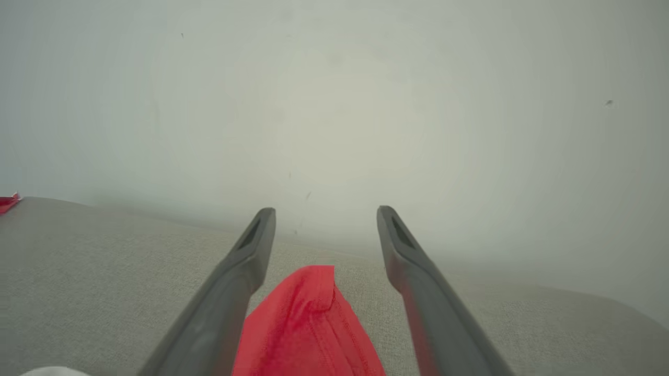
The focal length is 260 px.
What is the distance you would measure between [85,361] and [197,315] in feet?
0.86

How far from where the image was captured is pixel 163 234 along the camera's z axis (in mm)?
381

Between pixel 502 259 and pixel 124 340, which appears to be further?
pixel 502 259

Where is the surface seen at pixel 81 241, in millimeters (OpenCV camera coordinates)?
(-375, 49, 363)

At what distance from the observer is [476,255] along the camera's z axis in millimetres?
435

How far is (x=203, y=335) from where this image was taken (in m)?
0.06

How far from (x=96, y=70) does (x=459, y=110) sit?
0.59 metres

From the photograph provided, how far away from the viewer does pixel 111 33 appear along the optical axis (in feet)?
1.26

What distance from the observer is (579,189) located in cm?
34.3

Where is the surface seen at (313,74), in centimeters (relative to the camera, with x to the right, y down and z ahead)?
(-3.0, -18.5, 35.2)

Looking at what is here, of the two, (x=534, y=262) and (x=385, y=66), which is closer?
(x=385, y=66)

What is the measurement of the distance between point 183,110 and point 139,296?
304mm

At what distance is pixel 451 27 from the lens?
0.955 ft

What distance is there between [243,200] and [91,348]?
0.31 m

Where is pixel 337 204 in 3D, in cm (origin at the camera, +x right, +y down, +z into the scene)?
(0.4, -0.7, 44.8)

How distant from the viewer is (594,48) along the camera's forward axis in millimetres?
266

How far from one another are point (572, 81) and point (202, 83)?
50.1cm

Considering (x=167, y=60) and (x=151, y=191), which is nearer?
(x=167, y=60)

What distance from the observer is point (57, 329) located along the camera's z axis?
23.6cm

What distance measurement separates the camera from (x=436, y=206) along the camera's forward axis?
0.41 m

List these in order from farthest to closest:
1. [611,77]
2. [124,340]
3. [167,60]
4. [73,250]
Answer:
[167,60] → [73,250] → [611,77] → [124,340]

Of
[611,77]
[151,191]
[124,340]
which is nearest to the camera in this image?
[124,340]

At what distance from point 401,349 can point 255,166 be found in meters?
0.36
